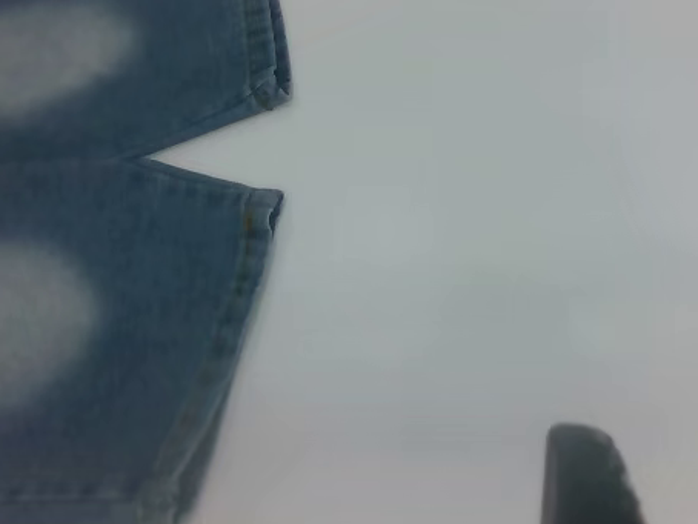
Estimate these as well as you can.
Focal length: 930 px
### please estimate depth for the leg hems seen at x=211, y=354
471 mm.

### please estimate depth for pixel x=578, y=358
439 mm.

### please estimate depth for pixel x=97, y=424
459 mm.

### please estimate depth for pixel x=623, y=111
517 mm.

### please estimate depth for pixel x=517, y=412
429 mm.

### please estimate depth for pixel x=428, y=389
442 mm.

